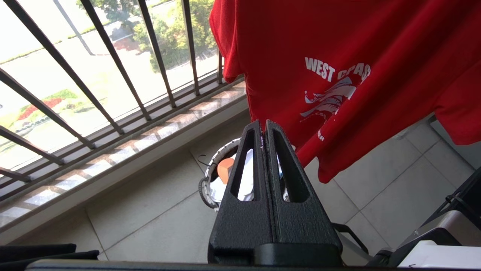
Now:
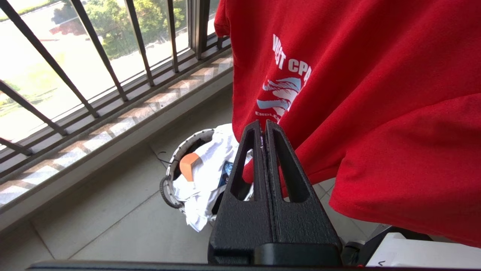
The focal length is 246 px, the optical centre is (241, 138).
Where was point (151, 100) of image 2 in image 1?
[195, 108]
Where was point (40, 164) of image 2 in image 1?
[99, 157]
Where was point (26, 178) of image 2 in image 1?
[87, 169]
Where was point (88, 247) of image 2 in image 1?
[129, 237]
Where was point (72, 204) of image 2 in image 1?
[119, 196]
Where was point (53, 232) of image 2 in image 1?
[101, 220]
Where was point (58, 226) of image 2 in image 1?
[106, 215]
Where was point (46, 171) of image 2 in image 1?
[103, 164]
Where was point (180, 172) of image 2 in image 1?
[217, 175]
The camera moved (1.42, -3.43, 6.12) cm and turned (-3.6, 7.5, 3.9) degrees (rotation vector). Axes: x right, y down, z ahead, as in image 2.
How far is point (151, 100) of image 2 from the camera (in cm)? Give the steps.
In image 1: (195, 108)
Lens distortion: small
Without the rotation = (195, 108) rotated by (3.6, -7.5, -3.9) degrees = (157, 95)
Parallax in x = 157 - 151 = 6 px, too small to triangulate
Depth ≈ 118.1 cm
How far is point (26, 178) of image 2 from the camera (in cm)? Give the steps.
In image 1: (87, 169)
Lens distortion: small
Without the rotation = (87, 169) rotated by (3.6, -7.5, -3.9) degrees = (42, 168)
Parallax in x = 42 - 26 = 16 px
Pixels from centre = 42 - 241 = -199 px
Depth = (focal length * move right - pixels from centre * move ahead) / parallax = (246 * 1.42 - (-199) * 6.12) / 16 = (349.32 - (-1217.88)) / 16 = 1567.2 / 16 = 98.0 cm
